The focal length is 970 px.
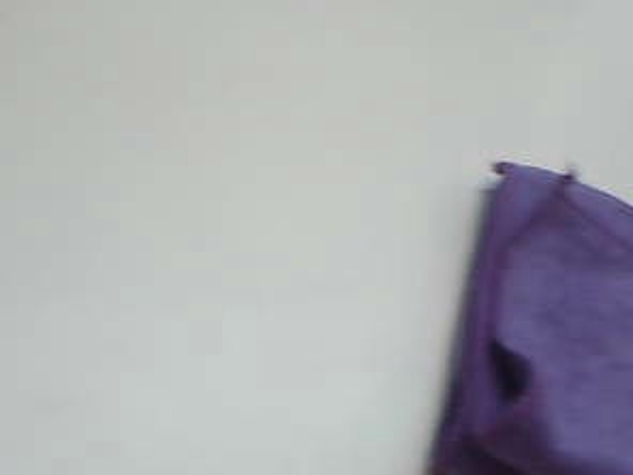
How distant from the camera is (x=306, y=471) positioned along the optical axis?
265mm

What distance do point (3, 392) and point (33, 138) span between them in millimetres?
99

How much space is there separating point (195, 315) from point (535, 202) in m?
0.13

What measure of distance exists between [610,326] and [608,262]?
3.0cm

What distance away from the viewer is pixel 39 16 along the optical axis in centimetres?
36.3

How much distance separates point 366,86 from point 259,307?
135mm

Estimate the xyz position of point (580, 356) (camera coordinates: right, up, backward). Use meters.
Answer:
(0.084, -0.037, -0.311)

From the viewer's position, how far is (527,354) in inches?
11.70

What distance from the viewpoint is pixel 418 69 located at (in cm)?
41.9

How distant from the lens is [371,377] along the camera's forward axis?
0.964 feet

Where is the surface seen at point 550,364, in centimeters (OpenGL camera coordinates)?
(7.2, -3.9, -30.0)

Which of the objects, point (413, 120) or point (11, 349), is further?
point (413, 120)

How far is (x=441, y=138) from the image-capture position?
0.39 meters

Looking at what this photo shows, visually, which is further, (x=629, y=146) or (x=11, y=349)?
(x=629, y=146)

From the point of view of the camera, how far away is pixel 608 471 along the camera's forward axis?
0.26m

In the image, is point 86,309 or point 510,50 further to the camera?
point 510,50

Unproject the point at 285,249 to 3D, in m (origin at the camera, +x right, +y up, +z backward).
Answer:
(-0.010, -0.004, -0.319)

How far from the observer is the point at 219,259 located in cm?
30.7

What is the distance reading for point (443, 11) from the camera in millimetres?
460

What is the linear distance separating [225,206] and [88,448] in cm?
10.2

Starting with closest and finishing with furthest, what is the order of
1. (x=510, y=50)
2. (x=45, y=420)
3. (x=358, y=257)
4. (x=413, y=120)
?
(x=45, y=420), (x=358, y=257), (x=413, y=120), (x=510, y=50)

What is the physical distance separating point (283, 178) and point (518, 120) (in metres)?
0.13

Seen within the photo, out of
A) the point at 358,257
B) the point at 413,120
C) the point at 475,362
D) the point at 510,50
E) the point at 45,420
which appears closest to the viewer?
the point at 45,420
